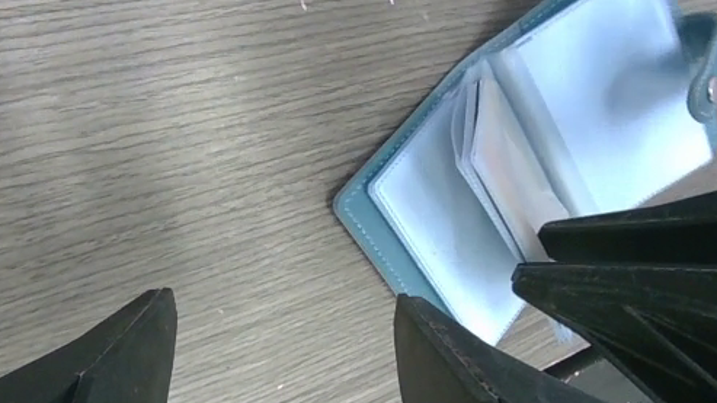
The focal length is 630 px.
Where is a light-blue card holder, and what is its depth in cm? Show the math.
Location: (608, 66)
Opposite edges: (386, 281), (699, 13)
Span in the image = √((699 - 386)² + (281 - 13)²) = 412 px
Real span ≈ 16.2 cm
Depth = focal length · real span / span in the image = 630 · 16.2 / 412 = 24.8 cm
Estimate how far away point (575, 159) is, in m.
0.24
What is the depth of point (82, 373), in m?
0.09
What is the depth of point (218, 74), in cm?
19.2
